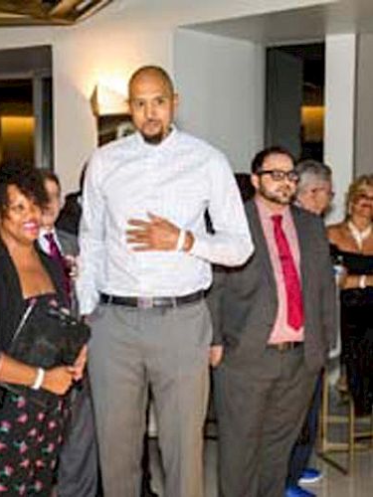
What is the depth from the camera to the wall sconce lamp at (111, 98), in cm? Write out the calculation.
Opposite edges: (89, 100), (127, 100)
Physical size across the line of sight ≈ 25.6 cm
Size in the image = 127 − 89 = 38 px
Focal length ≈ 990 px
Distance from the camera = focal length × physical size ÷ size in the image = 990 × 25.6 ÷ 38 = 666.9 cm
